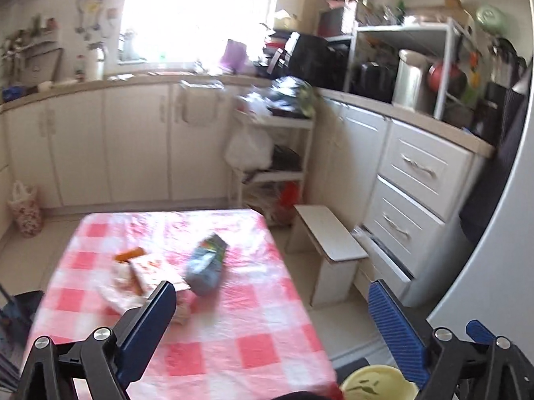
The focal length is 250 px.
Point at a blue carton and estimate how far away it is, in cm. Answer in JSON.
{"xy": [207, 269], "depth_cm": 40.5}
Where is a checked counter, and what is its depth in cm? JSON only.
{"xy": [241, 338], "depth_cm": 34.5}
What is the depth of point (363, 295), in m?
0.900
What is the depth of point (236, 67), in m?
1.447
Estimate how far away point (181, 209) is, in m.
1.408
